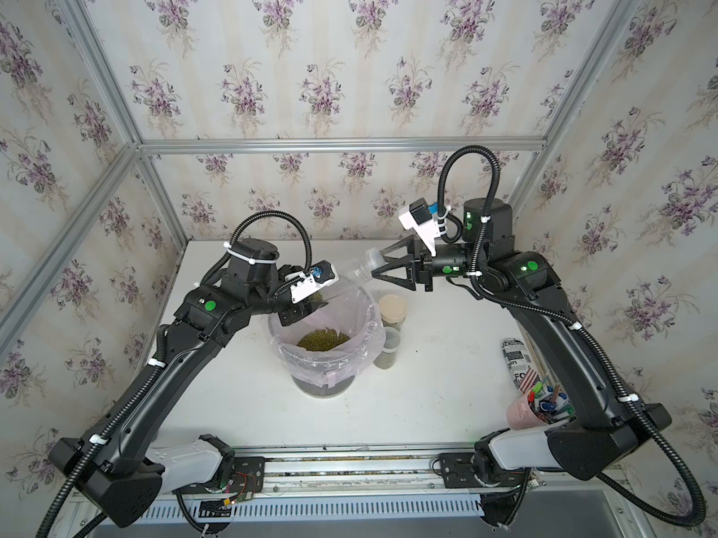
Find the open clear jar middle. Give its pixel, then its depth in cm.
(385, 360), 90.3 cm
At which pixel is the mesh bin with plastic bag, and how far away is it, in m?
(324, 350), 0.661 m
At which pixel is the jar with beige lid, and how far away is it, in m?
(393, 313), 0.856 m
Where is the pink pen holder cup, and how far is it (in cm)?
(520, 414), 76.3 cm
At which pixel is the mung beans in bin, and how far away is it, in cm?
(321, 340), 93.3 cm
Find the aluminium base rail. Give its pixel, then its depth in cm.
(360, 485), 73.8 cm
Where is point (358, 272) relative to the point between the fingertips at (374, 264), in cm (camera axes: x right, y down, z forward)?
-3.1, 1.6, -1.5
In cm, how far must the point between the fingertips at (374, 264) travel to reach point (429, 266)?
11.1
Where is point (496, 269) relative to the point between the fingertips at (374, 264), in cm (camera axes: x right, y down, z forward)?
16.4, 1.0, -12.6
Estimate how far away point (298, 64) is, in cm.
84.2
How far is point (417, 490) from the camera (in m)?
0.731
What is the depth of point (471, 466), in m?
0.751
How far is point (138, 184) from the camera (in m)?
0.995
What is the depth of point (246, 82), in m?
0.865
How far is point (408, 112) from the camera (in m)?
0.938
